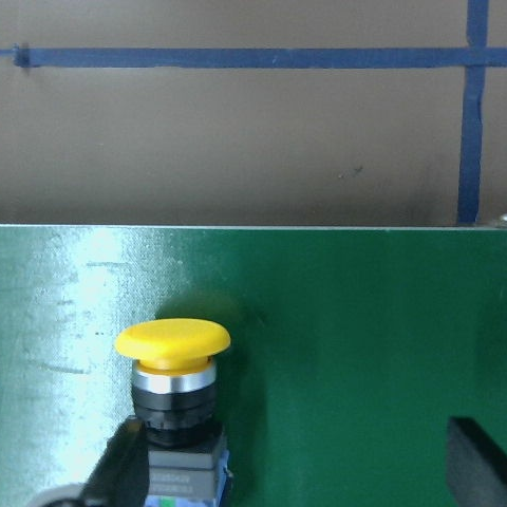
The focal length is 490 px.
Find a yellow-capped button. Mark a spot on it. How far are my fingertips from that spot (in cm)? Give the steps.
Where the fingertips would meet: at (293, 430), depth ≈ 16.0 cm
Yellow-capped button: at (167, 345), depth ≈ 16.9 cm
Ahead = object depth − fingertip depth = 16.9 − 16.0 = 0.9 cm
Right of the fingertips ≈ -4.3 cm
Down from the fingertips ≈ -2.6 cm
Total distance = √(ahead² + right² + down²) = √(0.9² + (-4.3)² + (-2.6)²) = 5.1 cm
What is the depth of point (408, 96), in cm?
25.0
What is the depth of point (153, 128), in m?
0.261
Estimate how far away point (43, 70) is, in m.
0.266
